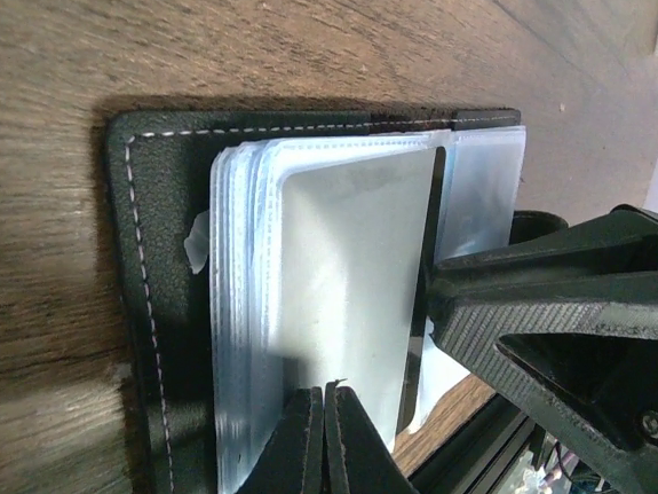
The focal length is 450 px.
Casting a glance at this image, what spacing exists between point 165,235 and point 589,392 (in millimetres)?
129

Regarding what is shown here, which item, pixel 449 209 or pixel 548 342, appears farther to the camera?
pixel 548 342

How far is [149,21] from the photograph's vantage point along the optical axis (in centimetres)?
6.3

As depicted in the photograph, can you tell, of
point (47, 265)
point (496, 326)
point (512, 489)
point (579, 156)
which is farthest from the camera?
point (512, 489)

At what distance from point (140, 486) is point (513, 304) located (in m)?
0.090

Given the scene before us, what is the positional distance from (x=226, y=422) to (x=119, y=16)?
0.228ft

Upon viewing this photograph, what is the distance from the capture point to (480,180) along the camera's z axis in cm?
13.8

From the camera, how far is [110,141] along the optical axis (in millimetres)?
61

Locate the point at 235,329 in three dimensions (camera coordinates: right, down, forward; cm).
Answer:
(-1.7, 1.5, 7.9)

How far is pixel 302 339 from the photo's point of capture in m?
0.090

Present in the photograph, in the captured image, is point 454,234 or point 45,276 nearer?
point 45,276

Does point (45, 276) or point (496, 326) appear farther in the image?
point (496, 326)

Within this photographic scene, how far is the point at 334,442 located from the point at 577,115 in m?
0.244

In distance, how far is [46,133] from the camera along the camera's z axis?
0.056m

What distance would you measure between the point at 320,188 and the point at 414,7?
0.060m

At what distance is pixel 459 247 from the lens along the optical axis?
13.8 cm

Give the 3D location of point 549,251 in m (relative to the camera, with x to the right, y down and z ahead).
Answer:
(0.063, 0.001, 0.128)

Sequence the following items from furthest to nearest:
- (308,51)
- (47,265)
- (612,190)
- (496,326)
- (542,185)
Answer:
(612,190) > (542,185) > (496,326) > (308,51) > (47,265)

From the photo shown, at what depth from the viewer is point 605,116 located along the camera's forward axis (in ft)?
0.976

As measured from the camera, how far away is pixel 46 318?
62 mm

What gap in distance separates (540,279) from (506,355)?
0.029 meters

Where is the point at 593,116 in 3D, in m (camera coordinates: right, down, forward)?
(0.161, -0.079, 0.273)

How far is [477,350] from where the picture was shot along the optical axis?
115mm
